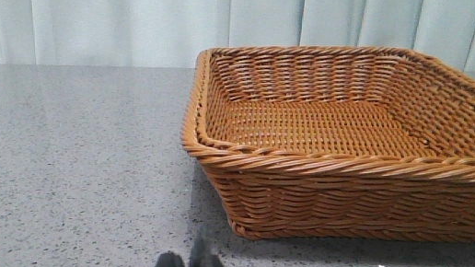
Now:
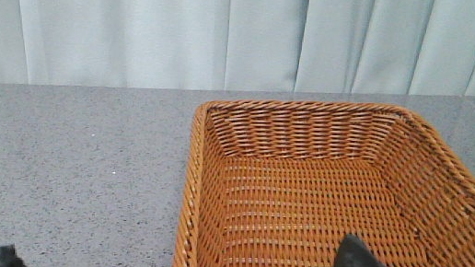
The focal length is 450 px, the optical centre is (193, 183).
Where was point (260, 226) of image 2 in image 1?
[268, 141]
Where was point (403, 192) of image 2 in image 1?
[410, 117]
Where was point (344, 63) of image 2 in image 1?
[344, 40]
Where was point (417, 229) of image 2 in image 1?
[427, 141]
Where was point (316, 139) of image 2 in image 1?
[320, 83]
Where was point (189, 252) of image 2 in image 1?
[197, 118]
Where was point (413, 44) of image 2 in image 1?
[410, 21]
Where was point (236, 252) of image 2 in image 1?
hidden
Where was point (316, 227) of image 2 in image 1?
[324, 140]
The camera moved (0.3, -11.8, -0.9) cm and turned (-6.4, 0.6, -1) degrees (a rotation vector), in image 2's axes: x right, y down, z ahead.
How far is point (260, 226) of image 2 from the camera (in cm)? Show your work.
In image 1: (268, 141)
Lens distortion: small
With the camera's turn undone = (268, 141) rotated by (6.4, -0.6, 1) degrees = (266, 91)
Shift in y = 91 - 226 = -135 px
Pixels from centre = 91 - 183 = -92 px
Depth = (focal length * move down - pixels from centre * move ahead) / shift = (450 * (-11.8) - (-92) * (-0.9)) / (-135) = (-5310 - 82.8) / (-135) = -5392.8 / (-135) = 39.9 cm
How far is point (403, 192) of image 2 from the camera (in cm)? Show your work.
In image 1: (410, 117)
Lens distortion: small
With the camera's turn undone = (410, 117) rotated by (6.4, -0.6, 1) degrees = (411, 69)
Shift in y = 69 - 192 = -123 px
Pixels from centre = 69 - 183 = -114 px
Depth = (focal length * move down - pixels from centre * move ahead) / shift = (450 * (-11.8) - (-114) * (-0.9)) / (-123) = (-5310 - 102.6) / (-123) = -5412.6 / (-123) = 44.0 cm
